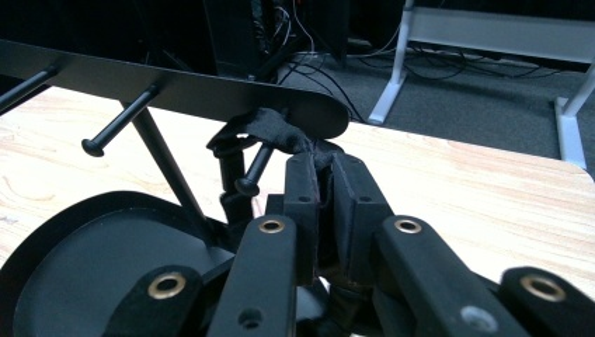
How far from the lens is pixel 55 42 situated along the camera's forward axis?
44.65 inches

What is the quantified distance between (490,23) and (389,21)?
0.550m

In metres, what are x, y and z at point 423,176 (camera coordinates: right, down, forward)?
(0.137, 0.009, 0.330)

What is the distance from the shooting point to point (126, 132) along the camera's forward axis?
1.410ft

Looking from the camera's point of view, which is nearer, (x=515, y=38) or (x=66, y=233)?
(x=66, y=233)

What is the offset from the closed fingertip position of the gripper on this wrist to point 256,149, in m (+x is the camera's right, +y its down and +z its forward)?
(-0.060, -0.030, 0.269)

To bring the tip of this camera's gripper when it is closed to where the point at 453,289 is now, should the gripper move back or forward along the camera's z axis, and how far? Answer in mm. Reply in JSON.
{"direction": "back", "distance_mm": 61}

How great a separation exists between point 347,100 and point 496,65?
2.905 ft

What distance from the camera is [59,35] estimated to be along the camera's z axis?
113.8 cm

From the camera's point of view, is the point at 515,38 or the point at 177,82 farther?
the point at 515,38

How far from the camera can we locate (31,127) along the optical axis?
45.9 centimetres

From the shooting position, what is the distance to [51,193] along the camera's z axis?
1.178ft

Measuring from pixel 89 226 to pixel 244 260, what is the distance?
33.1cm

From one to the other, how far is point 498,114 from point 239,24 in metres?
1.254

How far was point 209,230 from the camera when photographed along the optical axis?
0.888ft

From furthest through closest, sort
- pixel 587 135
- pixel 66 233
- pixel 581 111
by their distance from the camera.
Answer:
pixel 581 111 > pixel 587 135 > pixel 66 233

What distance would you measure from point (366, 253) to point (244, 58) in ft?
5.131

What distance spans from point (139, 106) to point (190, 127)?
0.992ft

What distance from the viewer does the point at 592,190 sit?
0.300 metres

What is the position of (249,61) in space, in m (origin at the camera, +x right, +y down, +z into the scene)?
(-0.239, -0.537, 1.526)

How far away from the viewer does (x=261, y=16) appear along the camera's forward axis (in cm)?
156.2

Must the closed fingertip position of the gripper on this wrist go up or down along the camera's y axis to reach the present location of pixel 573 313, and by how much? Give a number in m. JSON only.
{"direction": "down", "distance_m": 0.017}

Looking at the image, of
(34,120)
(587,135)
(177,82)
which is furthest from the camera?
(587,135)

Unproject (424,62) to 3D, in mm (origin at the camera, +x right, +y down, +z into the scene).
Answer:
(731, -607, 1742)

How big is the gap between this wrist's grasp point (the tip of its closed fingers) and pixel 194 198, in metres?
0.154

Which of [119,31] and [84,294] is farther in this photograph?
[119,31]

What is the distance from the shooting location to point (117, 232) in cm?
30.8
